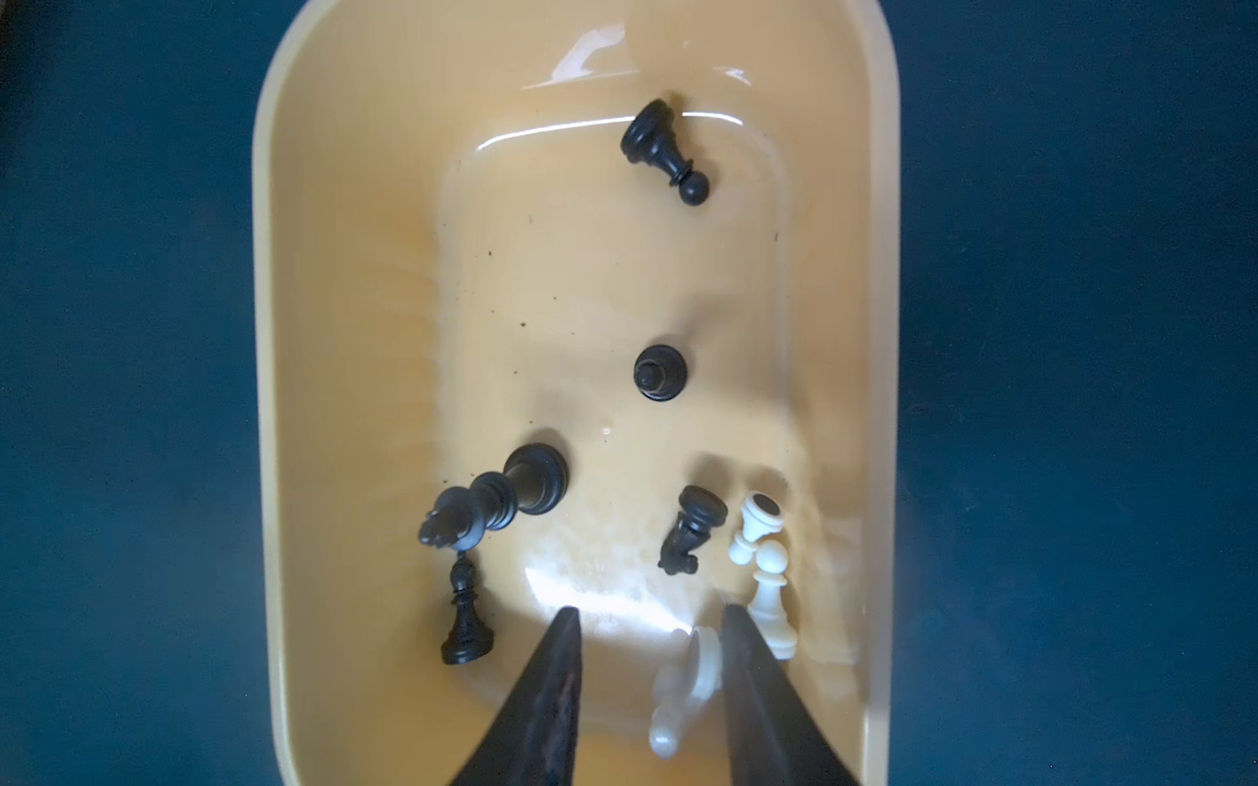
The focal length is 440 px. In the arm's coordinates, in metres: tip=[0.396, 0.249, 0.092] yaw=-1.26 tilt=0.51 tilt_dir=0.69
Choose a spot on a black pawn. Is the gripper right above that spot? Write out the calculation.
Black pawn: pixel (648, 143)
Going straight down, the gripper lands at: (674, 536)
Error right in the image ≈ -0.007 m
Error up in the image ≈ 0.127 m
Image right, in the arm's axes = (cos(yaw), sin(yaw)) = (cos(-1.26), sin(-1.26)) = (0.306, -0.952)
Image up, in the arm's axes = (-sin(yaw), cos(yaw)) = (0.952, 0.306)
Move = error right × image right + error up × image up = -0.007 × (0.306, -0.952) + 0.127 × (0.952, 0.306) = (0.119, 0.046) m
Target = tip + move = (0.396, 0.249) + (0.119, 0.046) = (0.515, 0.295) m
Length of the move = √(0.119² + 0.046²) = 0.128 m
Lined up (within 0.02 m)? 0.128 ≥ 0.02, so no
